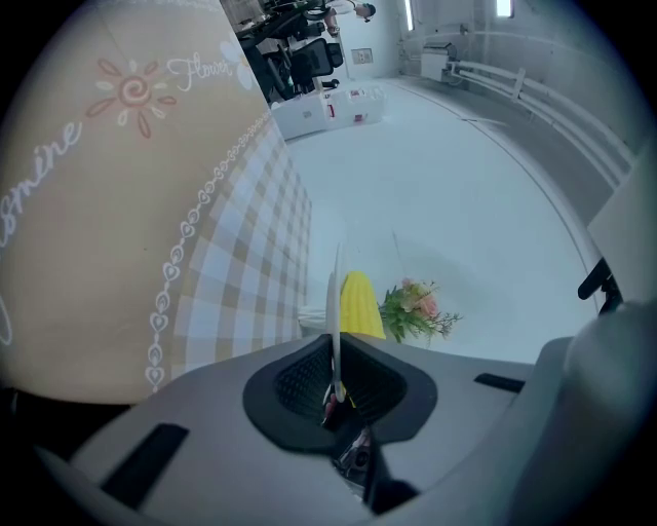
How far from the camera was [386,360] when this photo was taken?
66 mm

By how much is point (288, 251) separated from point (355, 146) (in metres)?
0.936

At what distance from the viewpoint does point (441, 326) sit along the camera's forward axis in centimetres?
26.1

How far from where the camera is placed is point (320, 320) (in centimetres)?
38.3

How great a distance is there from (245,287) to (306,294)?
26.9cm

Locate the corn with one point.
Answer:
[361,306]

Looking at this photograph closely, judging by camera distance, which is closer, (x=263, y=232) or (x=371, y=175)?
(x=263, y=232)

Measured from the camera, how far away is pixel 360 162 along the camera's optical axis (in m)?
0.793

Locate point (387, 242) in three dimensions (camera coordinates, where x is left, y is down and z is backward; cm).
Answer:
(-20.3, -5.2, -51.9)

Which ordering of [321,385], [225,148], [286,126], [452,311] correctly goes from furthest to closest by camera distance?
[286,126] > [452,311] > [225,148] > [321,385]

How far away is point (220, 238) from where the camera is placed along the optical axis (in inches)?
7.75

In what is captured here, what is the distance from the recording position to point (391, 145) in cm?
84.5

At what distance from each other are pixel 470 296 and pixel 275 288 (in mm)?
552

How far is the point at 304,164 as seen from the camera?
0.908 metres

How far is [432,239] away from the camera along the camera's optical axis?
485mm

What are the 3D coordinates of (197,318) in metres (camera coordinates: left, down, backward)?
(0.155, 0.073, -0.144)

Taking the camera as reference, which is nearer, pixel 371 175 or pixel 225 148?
pixel 225 148

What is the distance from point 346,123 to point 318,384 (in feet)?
5.387
